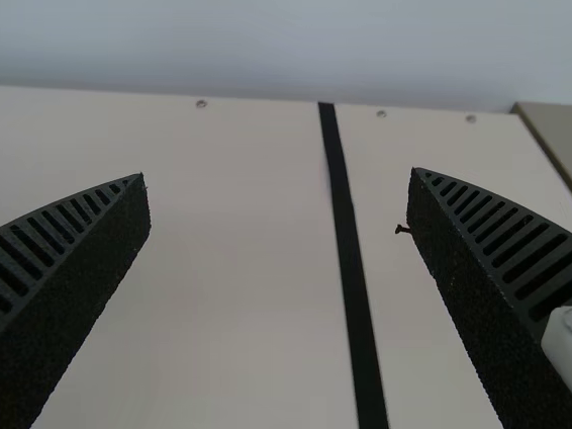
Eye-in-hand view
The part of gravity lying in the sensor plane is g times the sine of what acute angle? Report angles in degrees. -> ~39°
